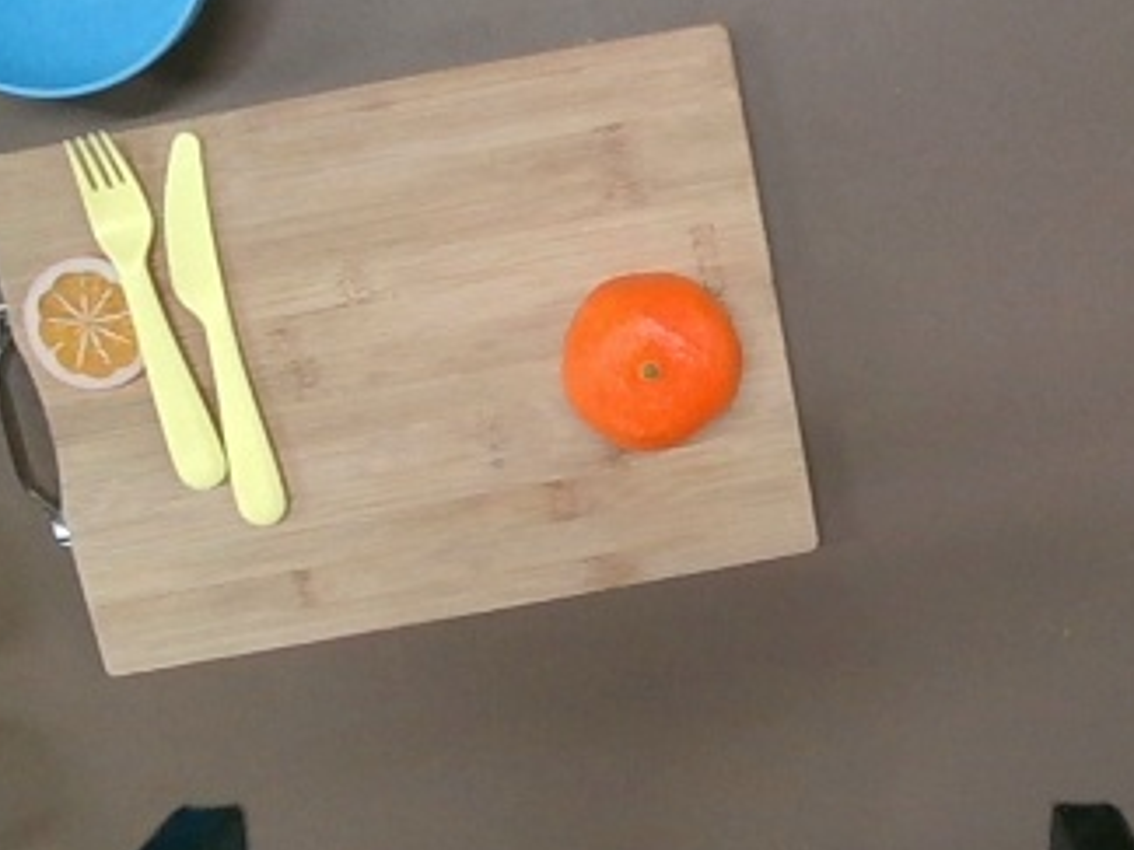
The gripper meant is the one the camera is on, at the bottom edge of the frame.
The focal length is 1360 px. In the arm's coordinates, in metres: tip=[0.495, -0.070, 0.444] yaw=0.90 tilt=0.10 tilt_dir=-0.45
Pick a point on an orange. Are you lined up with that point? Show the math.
Orange: pixel (652, 351)
Going straight down, the gripper lands at: (692, 293)
Offset right in the picture: about -0.016 m
Offset up in the picture: about -0.019 m
Picture right, in the arm's axes = (cos(yaw), sin(yaw)) = (cos(0.90), sin(0.90)) = (0.622, 0.783)
Picture up, in the arm's axes = (-sin(yaw), cos(yaw)) = (-0.783, 0.622)
Move = offset right * picture right + offset up * picture up = -0.016 * (0.622, 0.783) + (-0.019) * (-0.783, 0.622) = (0.005, -0.024) m
Goal = tip + move = (0.495, -0.070) + (0.005, -0.024) = (0.500, -0.094) m
Length of the move = sqrt(0.005^2 + (-0.024)^2) = 0.025 m
Lined up (within 0.02 m)? 0.025 >= 0.02, so no
